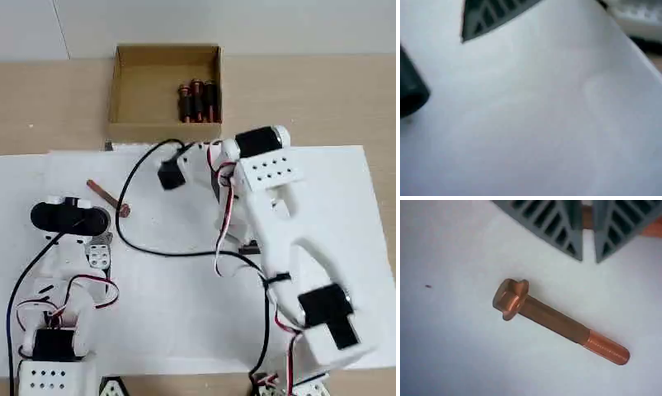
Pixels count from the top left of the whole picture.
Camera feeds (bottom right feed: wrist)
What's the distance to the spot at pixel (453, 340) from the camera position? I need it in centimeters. Around 16.6cm.
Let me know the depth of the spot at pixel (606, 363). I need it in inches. Around 6.2in.
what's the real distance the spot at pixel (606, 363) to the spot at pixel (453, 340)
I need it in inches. Around 5.3in.
